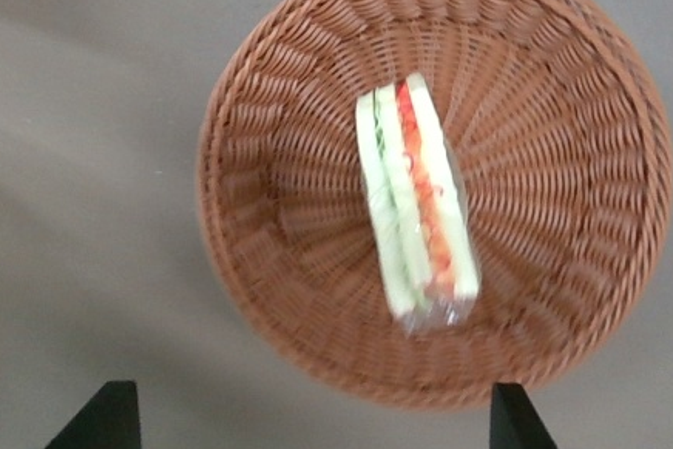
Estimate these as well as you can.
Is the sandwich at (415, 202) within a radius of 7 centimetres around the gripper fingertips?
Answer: Nope
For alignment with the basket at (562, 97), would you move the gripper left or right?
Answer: Right
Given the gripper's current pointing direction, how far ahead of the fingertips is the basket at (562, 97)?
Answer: 245 millimetres
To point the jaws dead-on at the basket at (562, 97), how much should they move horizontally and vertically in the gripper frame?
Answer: Right 144 millimetres; up 79 millimetres
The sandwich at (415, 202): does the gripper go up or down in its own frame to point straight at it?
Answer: Up
